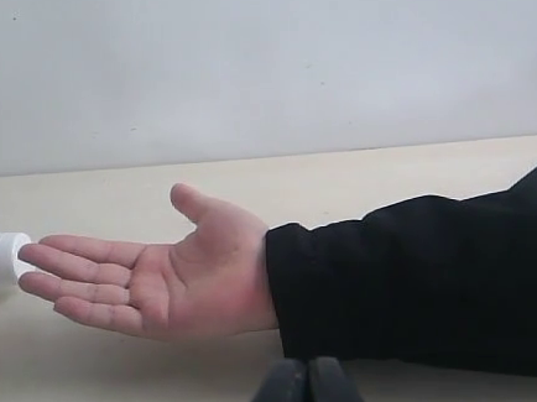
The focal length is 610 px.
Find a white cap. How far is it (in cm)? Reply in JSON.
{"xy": [4, 264], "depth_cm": 44.5}
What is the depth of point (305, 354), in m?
0.348
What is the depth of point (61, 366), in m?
0.408
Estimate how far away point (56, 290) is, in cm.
36.9
